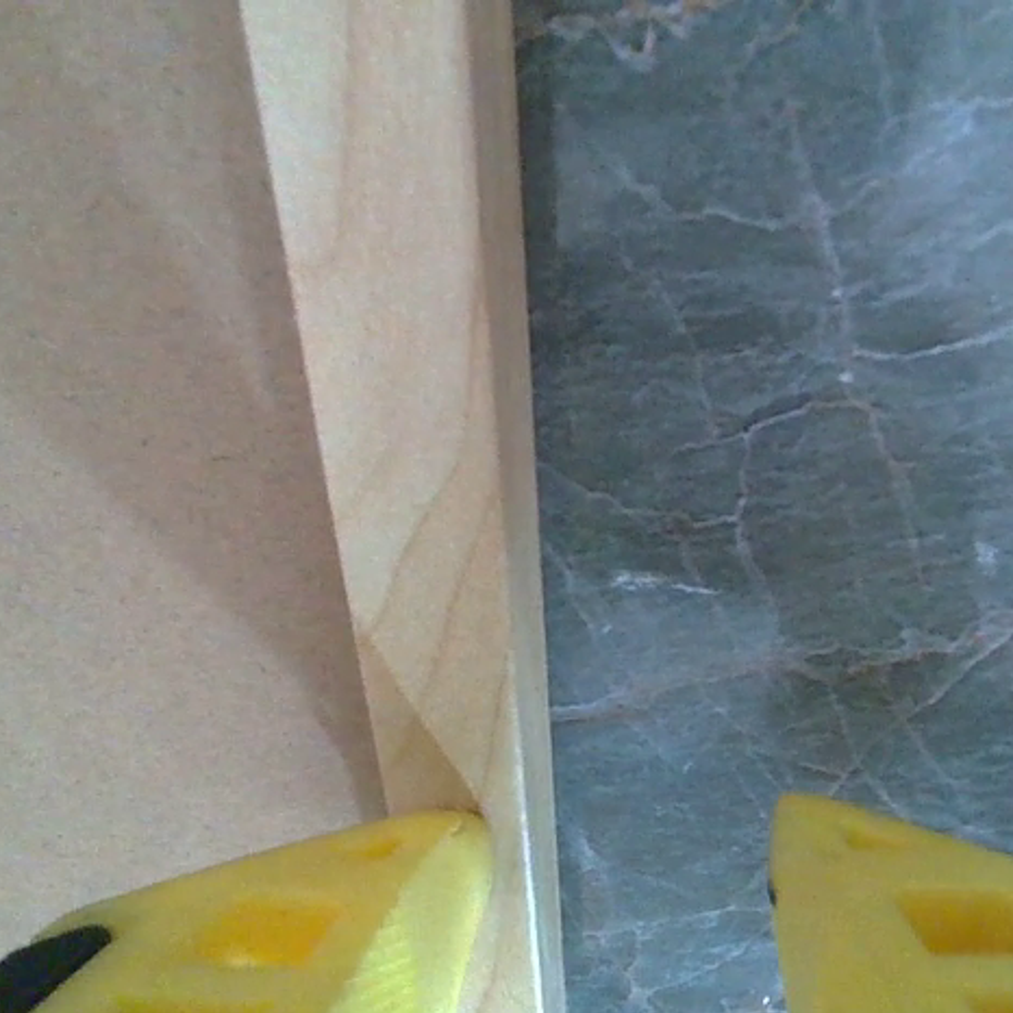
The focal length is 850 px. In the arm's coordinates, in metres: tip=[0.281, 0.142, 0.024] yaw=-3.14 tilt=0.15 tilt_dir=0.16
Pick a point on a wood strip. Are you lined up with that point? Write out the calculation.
Wood strip: at (383, 96)
Where the gripper would land: (629, 766)
Offset right in the image ≈ -0.016 m
Offset up in the image ≈ 0.073 m
Image right, in the arm's axes = (cos(yaw), sin(yaw)) = (cos(-3.14), sin(-3.14)) = (-1.000, -0.002)
Image up, in the arm's axes = (-sin(yaw), cos(yaw)) = (0.002, -1.000)
Move = offset right × image right + offset up × image up = -0.016 × (-1.000, -0.002) + 0.073 × (0.002, -1.000) = (0.016, -0.073) m
Goal = tip + move = (0.281, 0.142) + (0.016, -0.073) = (0.297, 0.069) m
Length of the move = √(0.016² + (-0.073)²) = 0.075 m
Lined up (within 0.02 m)? 0.075 ≥ 0.02, so no
